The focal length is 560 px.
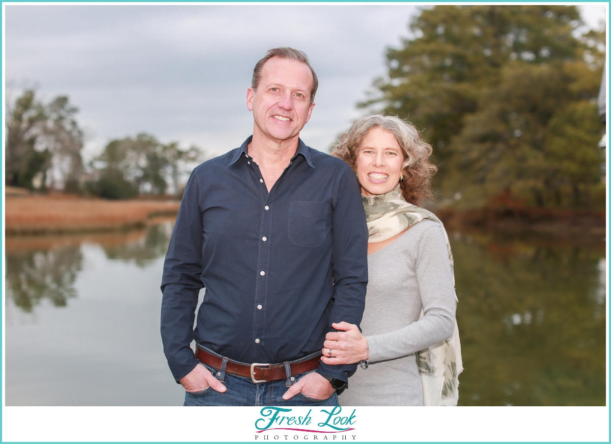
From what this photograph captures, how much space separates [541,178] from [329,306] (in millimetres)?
21285

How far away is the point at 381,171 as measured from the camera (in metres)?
1.80

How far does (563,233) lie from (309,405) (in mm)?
23673

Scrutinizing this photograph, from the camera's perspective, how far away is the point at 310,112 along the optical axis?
5.89 ft

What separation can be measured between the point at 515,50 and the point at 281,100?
27.0 meters

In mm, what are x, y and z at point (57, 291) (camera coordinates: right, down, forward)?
(-8143, 2288, 18297)

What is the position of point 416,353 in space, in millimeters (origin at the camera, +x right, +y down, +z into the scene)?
(364, 430, 1824)

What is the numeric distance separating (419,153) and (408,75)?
87.5ft

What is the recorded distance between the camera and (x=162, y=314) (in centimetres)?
170

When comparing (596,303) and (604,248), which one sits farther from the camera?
(604,248)

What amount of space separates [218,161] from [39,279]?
2112 centimetres

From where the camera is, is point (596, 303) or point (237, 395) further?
point (596, 303)

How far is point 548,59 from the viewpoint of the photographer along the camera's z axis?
24703mm

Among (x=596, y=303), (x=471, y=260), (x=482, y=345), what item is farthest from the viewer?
(x=471, y=260)

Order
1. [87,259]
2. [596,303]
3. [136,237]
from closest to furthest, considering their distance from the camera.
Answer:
[596,303]
[87,259]
[136,237]

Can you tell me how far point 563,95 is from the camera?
2100 cm

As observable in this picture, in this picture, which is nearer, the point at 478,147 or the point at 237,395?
the point at 237,395

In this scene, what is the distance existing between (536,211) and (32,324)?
64.0 ft

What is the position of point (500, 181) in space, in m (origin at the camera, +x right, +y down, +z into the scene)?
(7.43, -1.53, 21.28)

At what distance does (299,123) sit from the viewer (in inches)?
67.1

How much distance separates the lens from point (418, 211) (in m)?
1.72

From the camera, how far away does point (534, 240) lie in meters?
23.7

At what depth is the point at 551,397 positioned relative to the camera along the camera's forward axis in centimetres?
982
